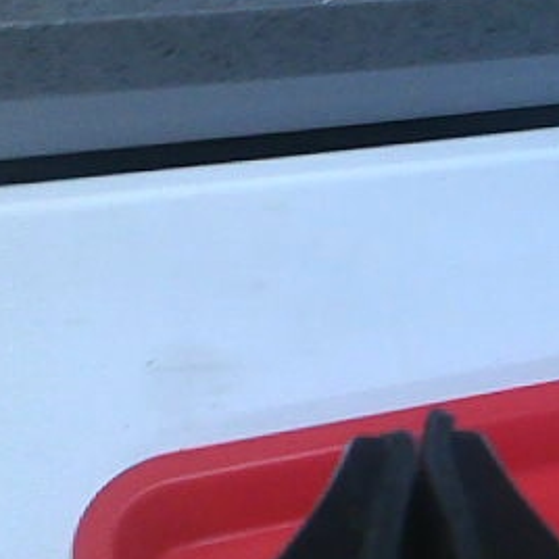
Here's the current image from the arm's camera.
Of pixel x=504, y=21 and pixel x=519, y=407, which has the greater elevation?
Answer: Pixel x=504, y=21 is higher.
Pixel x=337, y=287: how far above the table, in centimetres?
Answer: Its height is 0.0 cm.
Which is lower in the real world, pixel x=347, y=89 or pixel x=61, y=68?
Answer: It's pixel x=347, y=89.
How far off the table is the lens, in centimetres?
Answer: It's 36.8 cm up.
